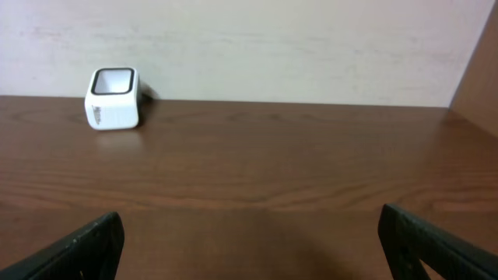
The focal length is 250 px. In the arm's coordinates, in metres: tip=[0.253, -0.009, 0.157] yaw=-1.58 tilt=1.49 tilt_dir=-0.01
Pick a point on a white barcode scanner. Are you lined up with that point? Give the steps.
White barcode scanner: pixel (113, 97)
Where the gripper would land if it went straight down: below the image
Error right in the image ~ -0.240 m
Error up in the image ~ 0.363 m
Image right, in the arm's axes = (cos(yaw), sin(yaw)) = (cos(-1.58), sin(-1.58)) = (-0.009, -1.000)
Image up, in the arm's axes = (-sin(yaw), cos(yaw)) = (1.000, -0.009)
Move = error right * image right + error up * image up = -0.240 * (-0.009, -1.000) + 0.363 * (1.000, -0.009) = (0.365, 0.237) m
Goal = tip + move = (0.253, -0.009) + (0.365, 0.237) = (0.618, 0.228) m
Length of the move = sqrt(0.365**2 + 0.237**2) = 0.435 m
Lined up (within 0.02 m)? 0.435 >= 0.02, so no
